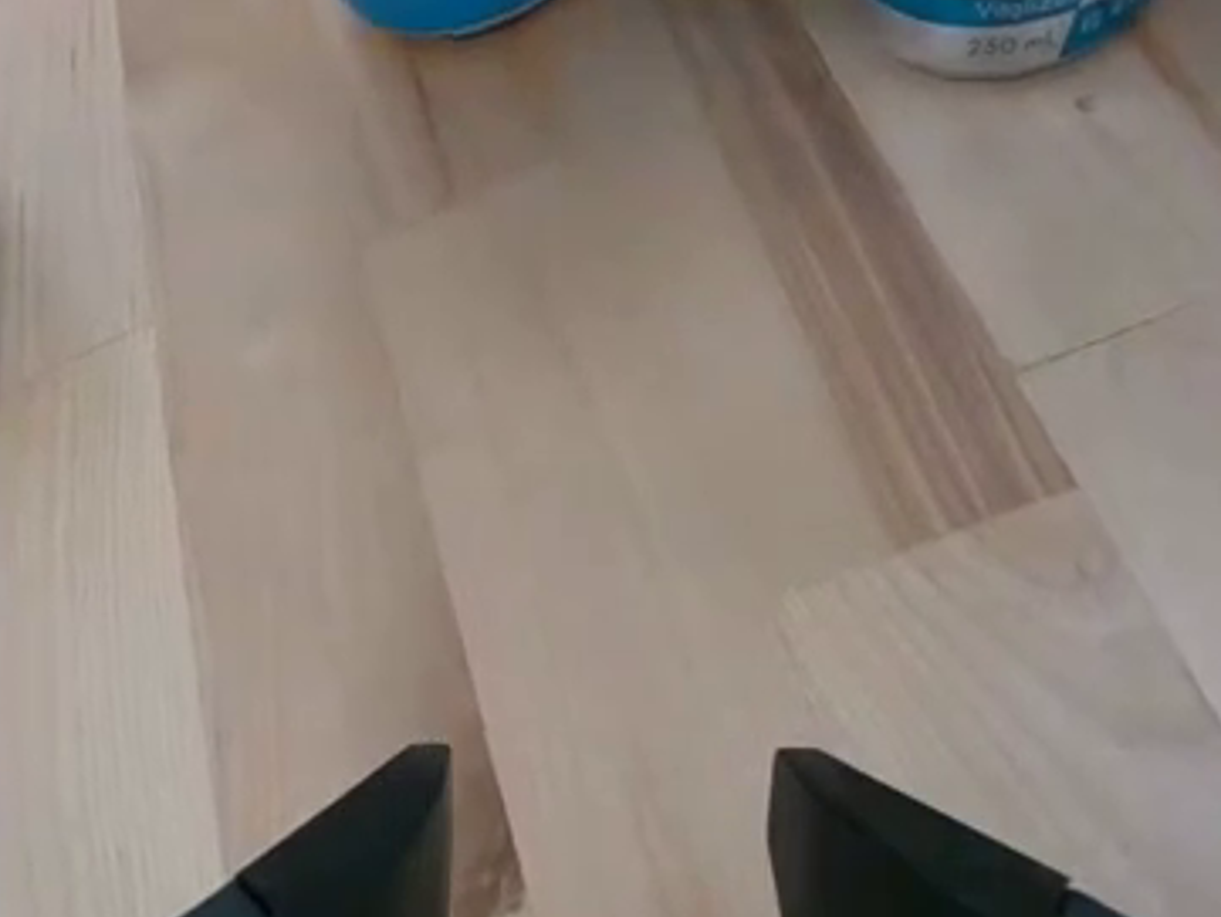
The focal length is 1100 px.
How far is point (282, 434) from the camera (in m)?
0.203
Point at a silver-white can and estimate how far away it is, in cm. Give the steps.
Pixel: (985, 25)
Endpoints: (887, 25), (1127, 25)
Span in the image = 1127 − 887 = 240 px
Real span ≈ 3.9 cm
Depth = focal length × real span / span in the image = 1100 × 3.9 / 240 = 17.9 cm
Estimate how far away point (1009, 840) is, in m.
0.141
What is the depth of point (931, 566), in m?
0.157
